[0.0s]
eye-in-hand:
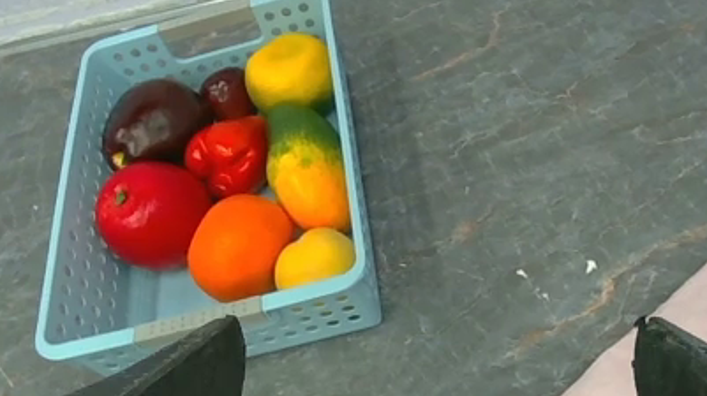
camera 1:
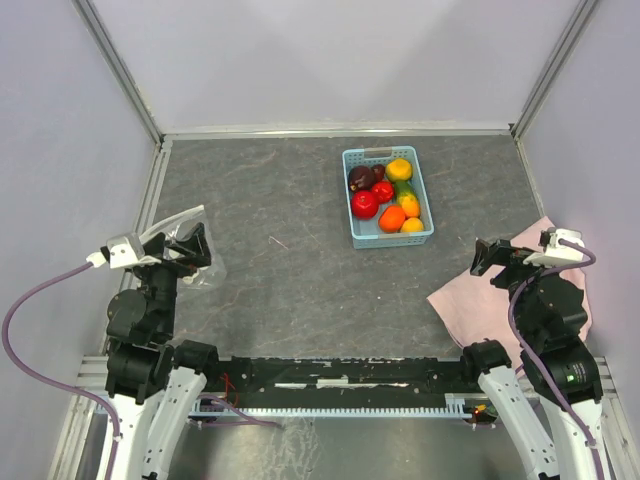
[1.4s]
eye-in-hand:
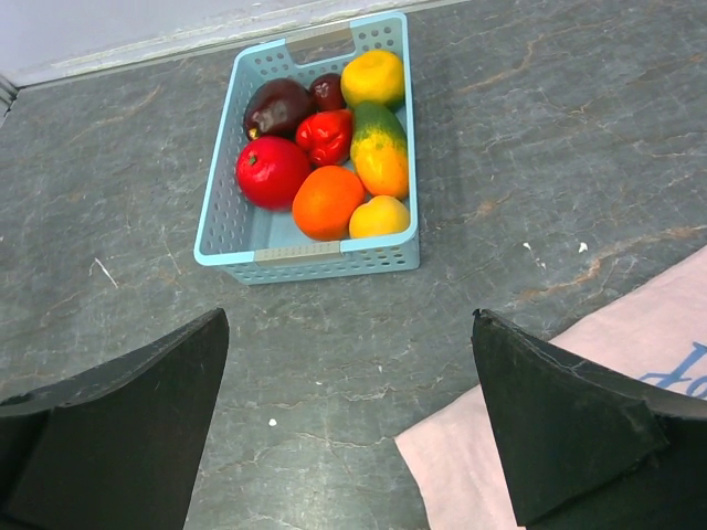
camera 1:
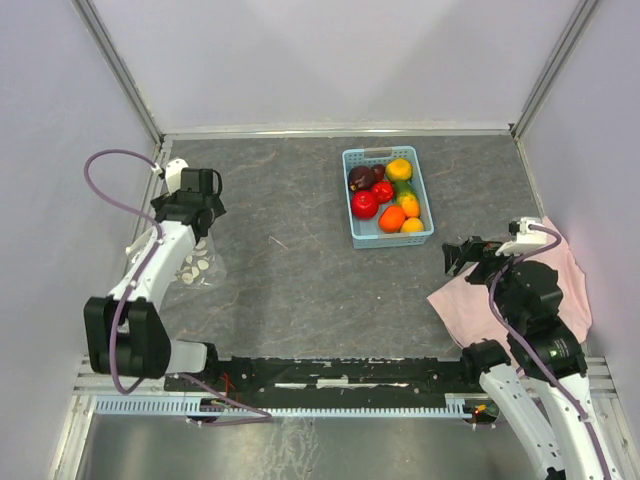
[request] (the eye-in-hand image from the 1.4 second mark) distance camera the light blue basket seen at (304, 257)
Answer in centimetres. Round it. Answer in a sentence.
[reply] The distance between the lens and the light blue basket seen at (304, 257) is 37 cm.
